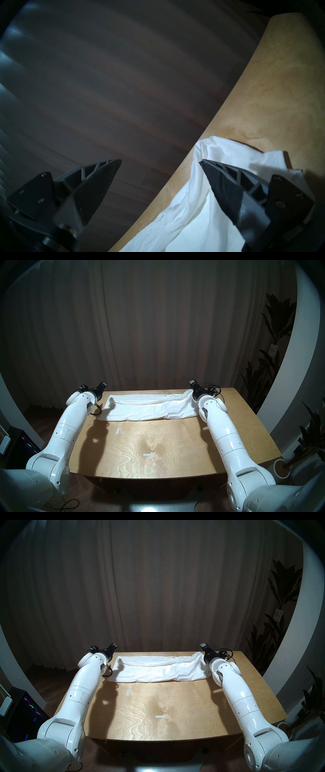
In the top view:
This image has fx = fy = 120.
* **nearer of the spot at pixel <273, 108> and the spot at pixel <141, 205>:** The spot at pixel <273, 108>.
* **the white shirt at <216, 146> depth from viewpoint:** 204 mm.
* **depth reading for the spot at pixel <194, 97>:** 784 mm.
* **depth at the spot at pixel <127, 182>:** 965 mm.
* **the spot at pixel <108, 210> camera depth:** 1044 mm.
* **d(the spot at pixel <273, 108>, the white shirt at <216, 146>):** 108 mm.
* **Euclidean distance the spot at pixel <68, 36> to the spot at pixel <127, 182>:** 1076 mm.
